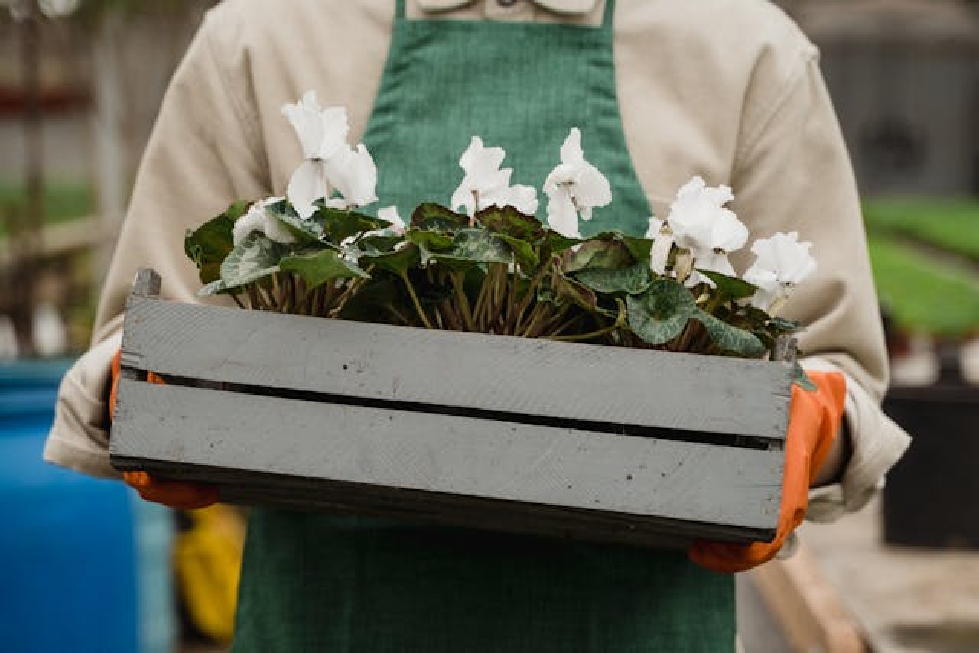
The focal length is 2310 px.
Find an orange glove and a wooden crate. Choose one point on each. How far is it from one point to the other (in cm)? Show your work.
Orange glove: at (796, 474), depth ~ 172.9 cm
Wooden crate: at (450, 422), depth ~ 163.8 cm
Difference in the image plane ~ 26.1 cm
Depth difference = 172.9 - 163.8 = 9.1 cm
Total distance = sqrt(difference in the image plane**2 + depth difference**2) = sqrt(26.1**2 + 9.1**2) = 27.6 cm
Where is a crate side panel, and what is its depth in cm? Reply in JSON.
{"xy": [447, 453], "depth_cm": 163.5}
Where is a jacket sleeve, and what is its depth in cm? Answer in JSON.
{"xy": [843, 285], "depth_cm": 194.2}
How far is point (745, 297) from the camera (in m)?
1.754
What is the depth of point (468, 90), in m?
2.009
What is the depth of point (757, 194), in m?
1.974
